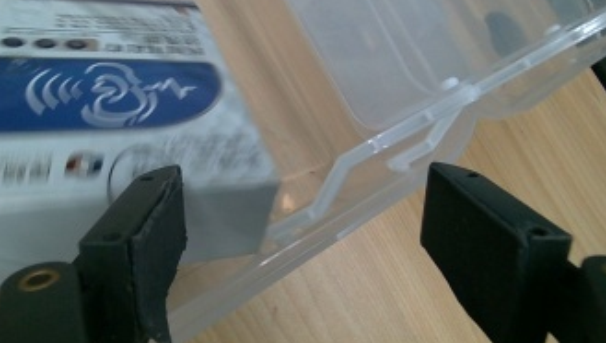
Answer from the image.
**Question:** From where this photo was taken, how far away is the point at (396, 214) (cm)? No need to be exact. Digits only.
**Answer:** 26

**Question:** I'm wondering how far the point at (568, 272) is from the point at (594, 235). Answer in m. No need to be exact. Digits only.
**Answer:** 0.33

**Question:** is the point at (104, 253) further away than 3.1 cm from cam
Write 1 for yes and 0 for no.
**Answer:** 1

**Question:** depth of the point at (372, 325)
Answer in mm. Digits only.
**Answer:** 234

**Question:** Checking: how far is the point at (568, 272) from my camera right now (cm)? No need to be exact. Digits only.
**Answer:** 7

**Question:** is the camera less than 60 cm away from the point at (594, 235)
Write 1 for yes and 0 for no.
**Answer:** 1

